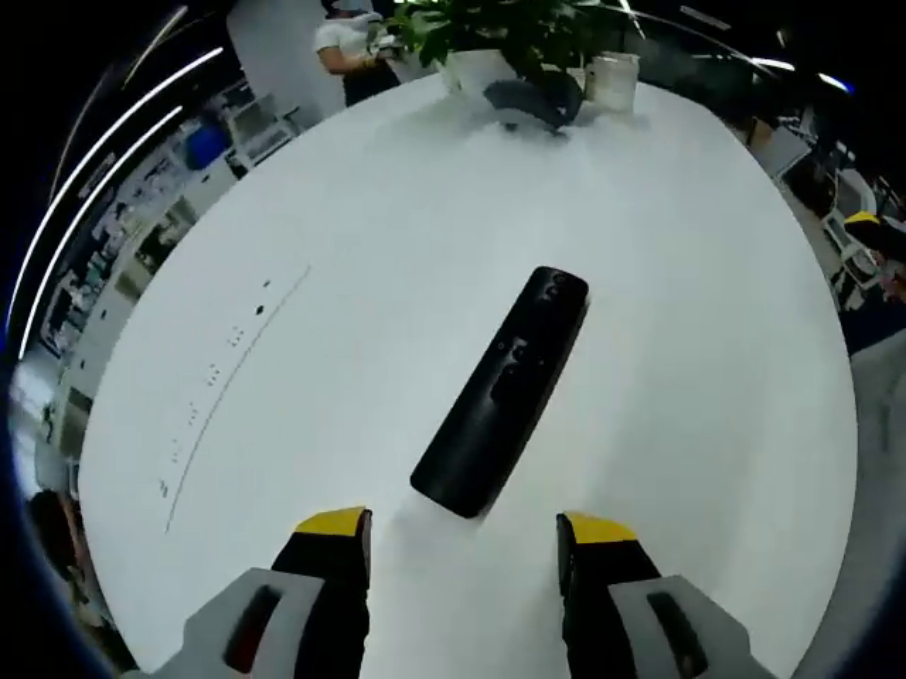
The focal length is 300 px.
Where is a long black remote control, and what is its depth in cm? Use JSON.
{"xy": [470, 459], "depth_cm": 13.5}
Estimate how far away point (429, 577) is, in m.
0.122
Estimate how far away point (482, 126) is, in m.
0.338
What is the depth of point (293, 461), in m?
0.157
